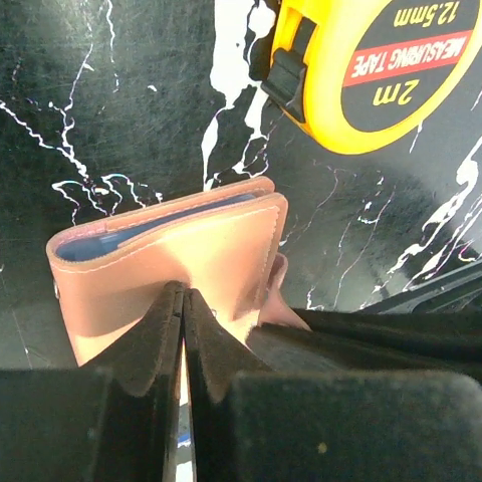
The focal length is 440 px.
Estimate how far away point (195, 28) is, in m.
0.098
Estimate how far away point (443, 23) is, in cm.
10.2
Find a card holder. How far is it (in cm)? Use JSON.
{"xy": [197, 240], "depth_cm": 13.4}
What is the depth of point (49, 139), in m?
0.101
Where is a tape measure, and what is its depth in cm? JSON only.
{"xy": [372, 55], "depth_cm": 9.9}
